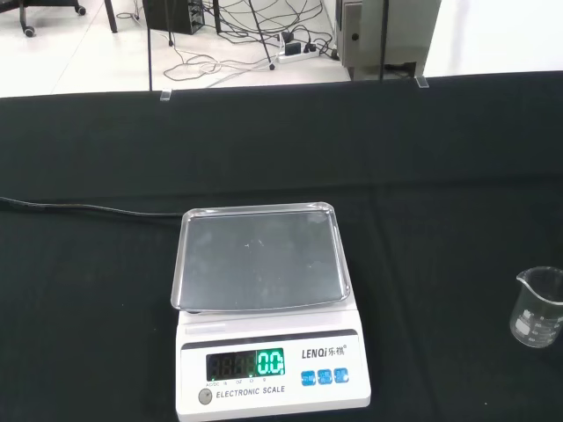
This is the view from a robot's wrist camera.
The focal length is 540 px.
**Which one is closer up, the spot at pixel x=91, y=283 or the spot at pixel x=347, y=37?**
spot at pixel x=91, y=283

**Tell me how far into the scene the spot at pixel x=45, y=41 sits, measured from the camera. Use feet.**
9.8

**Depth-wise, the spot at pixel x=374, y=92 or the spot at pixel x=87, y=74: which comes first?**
spot at pixel x=374, y=92

